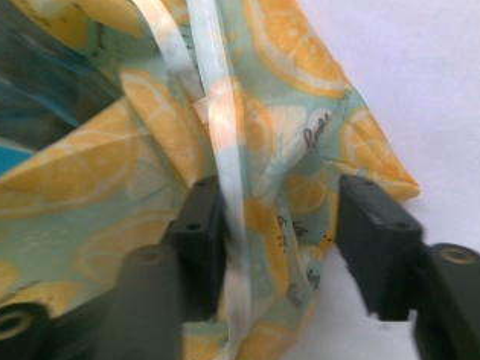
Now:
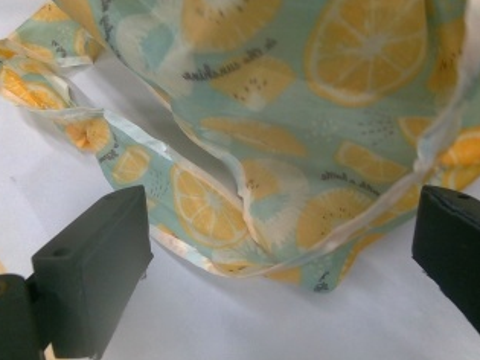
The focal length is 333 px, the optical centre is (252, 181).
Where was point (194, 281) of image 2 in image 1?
out of view
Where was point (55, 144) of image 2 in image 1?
out of view
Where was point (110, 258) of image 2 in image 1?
on the gripper
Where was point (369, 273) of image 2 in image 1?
out of view
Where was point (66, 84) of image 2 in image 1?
out of view
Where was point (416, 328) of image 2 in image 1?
out of view
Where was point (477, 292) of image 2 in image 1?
on the gripper
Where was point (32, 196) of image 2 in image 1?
out of view
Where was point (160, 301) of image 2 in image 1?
out of view
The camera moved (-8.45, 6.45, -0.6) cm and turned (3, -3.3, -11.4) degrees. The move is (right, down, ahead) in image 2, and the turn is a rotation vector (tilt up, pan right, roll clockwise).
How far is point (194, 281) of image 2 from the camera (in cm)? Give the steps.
Match in image 1: out of view, so can't triangulate
Depth ≈ 17.8 cm
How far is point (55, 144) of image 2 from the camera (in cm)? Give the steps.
Match in image 1: out of view, so can't triangulate
Depth ≈ 22.0 cm
